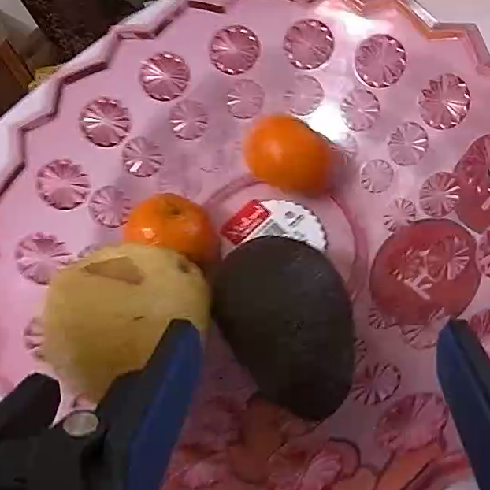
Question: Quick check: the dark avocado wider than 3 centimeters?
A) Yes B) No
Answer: A)

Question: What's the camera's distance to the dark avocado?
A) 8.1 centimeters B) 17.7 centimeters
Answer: B)

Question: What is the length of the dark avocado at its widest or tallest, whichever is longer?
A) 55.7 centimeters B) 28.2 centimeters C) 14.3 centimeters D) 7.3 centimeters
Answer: D)

